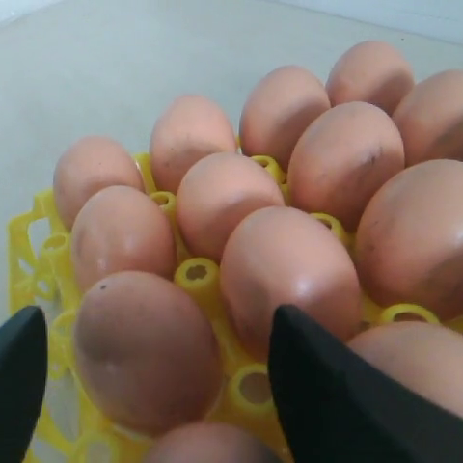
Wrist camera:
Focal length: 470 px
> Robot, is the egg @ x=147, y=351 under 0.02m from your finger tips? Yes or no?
yes
